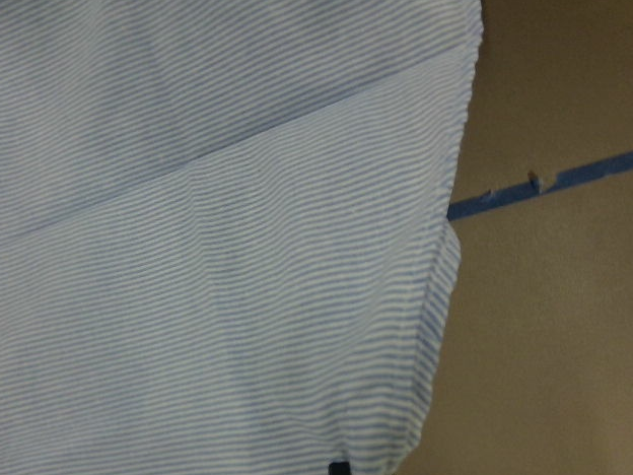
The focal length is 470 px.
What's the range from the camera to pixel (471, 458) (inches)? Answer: The depth is 13.1 in.
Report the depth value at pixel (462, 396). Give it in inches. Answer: 12.3 in from the camera.
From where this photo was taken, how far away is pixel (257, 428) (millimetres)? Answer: It's 198 mm away.
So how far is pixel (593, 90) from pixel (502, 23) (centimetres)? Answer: That's roughly 5.7 cm.
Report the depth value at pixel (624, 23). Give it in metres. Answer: The camera is 0.217 m from pixel (624, 23).
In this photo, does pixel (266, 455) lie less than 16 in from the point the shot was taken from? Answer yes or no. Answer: Yes
